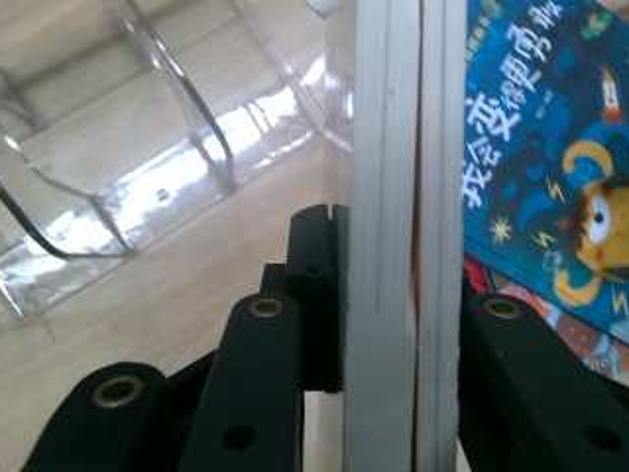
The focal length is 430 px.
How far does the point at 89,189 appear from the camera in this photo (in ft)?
0.918

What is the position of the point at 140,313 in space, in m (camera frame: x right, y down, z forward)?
(-0.116, 0.052, 0.284)

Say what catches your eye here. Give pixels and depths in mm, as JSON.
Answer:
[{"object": "book", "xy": [394, 244], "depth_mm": 64}]

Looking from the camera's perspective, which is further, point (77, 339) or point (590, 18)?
point (590, 18)

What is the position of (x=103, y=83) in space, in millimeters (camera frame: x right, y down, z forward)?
(-141, -101, 282)

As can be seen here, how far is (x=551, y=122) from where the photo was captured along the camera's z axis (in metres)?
0.310

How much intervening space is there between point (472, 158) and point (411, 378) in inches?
10.34

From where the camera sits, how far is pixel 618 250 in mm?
319

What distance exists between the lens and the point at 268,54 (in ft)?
0.992

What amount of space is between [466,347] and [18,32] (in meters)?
0.332

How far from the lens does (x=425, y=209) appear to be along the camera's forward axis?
0.210 ft

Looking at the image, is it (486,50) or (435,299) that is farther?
(486,50)

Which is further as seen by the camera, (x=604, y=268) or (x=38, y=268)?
(x=604, y=268)

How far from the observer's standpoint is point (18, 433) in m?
0.270

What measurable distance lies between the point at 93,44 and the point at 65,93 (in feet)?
0.124

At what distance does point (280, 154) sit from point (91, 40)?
0.475 ft

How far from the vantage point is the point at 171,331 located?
28.8 centimetres

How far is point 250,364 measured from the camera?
0.201 ft
